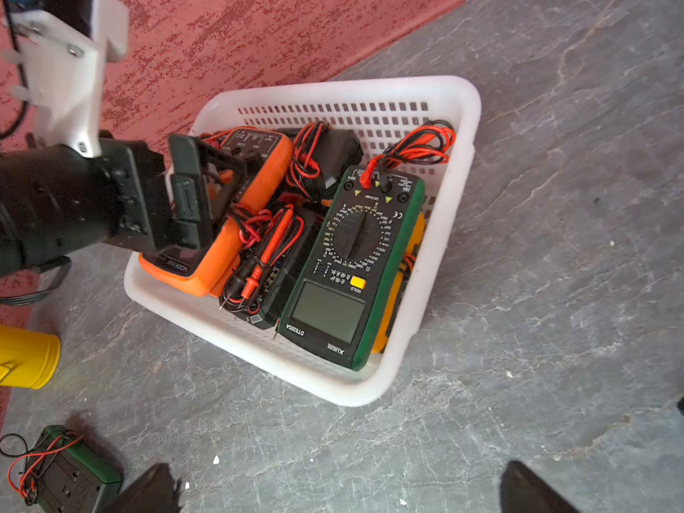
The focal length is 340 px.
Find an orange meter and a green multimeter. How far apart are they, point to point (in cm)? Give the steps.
Orange meter: at (196, 270), depth ≈ 27.7 cm
Green multimeter: at (333, 314), depth ≈ 29.2 cm
Difference in the image plane ≈ 11.8 cm
Depth difference = 29.2 - 27.7 = 1.5 cm
Distance = √(difference in the image plane² + depth difference²) = √(11.8² + 1.5²) = 11.9 cm
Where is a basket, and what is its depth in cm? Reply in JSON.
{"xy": [379, 106], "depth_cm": 32.5}
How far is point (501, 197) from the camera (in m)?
0.338
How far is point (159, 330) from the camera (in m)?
0.500
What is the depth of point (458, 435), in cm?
29.3
